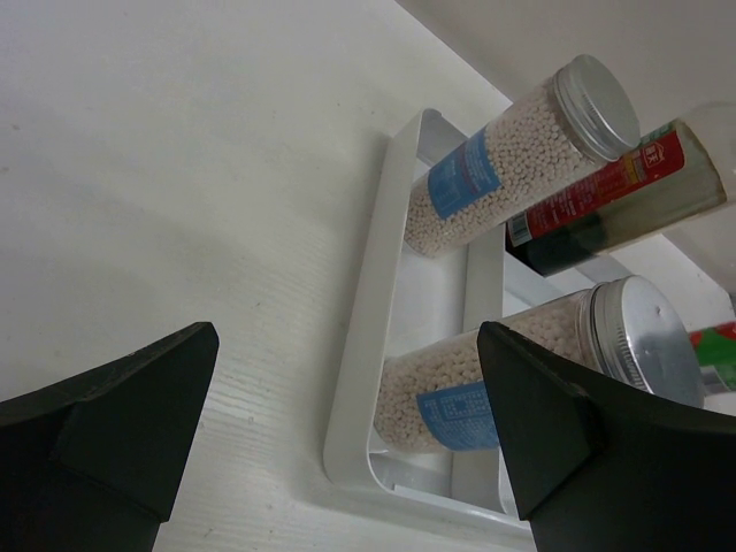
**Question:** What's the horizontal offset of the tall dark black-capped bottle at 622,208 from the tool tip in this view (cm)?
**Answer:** 18.3 right

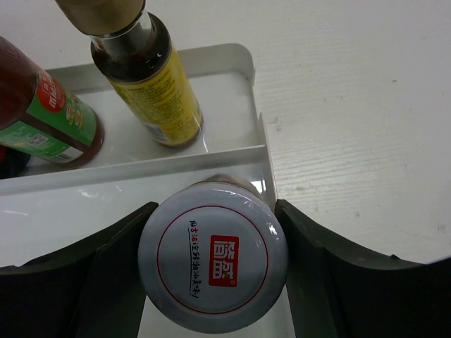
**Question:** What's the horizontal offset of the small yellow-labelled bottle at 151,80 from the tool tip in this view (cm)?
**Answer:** 3.0 left

